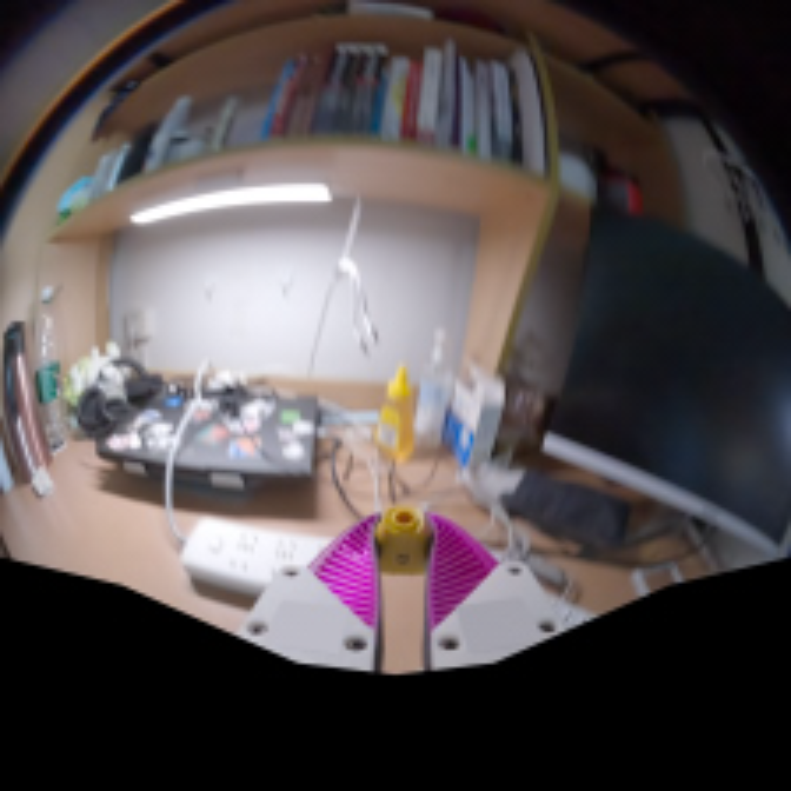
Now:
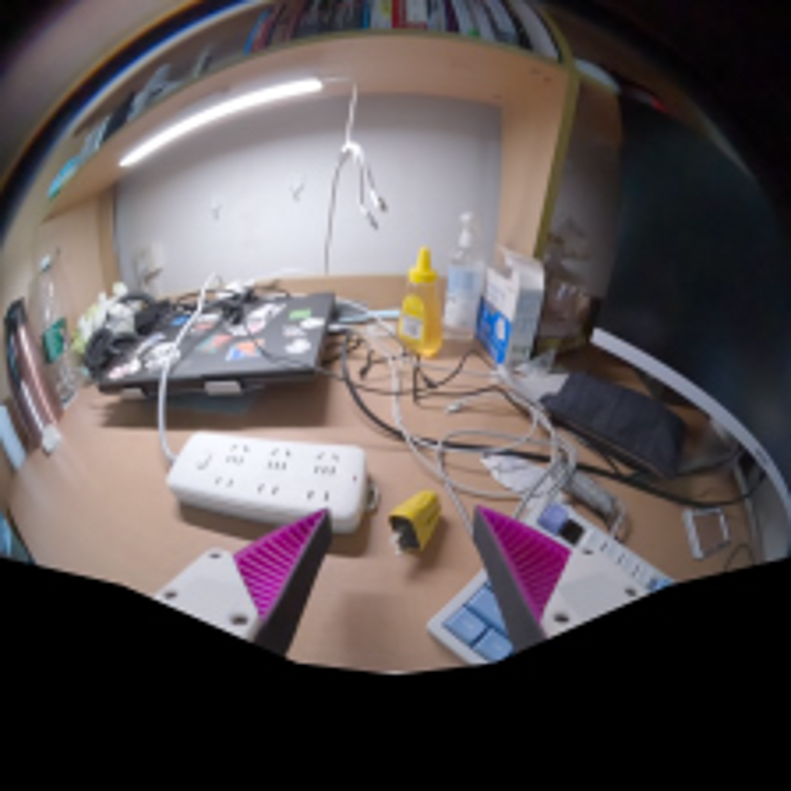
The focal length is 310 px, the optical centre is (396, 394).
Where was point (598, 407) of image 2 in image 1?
[549, 501]
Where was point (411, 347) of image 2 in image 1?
[386, 452]
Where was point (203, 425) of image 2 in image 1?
[205, 509]
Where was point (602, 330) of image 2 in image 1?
[553, 434]
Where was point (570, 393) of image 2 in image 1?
[524, 491]
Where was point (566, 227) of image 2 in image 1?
[527, 340]
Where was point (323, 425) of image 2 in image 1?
[314, 518]
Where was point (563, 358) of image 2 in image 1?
[519, 456]
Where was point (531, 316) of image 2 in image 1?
[492, 424]
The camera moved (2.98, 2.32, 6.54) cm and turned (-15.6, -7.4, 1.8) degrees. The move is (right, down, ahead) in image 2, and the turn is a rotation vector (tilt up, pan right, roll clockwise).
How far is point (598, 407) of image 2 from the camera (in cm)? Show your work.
Same point in image 1: (549, 501)
Lens distortion: too large to triangulate
Depth by eye: about 29.0 cm
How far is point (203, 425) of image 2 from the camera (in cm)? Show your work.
Same point in image 1: (205, 509)
Lens distortion: too large to triangulate
Depth by eye: about 31.1 cm
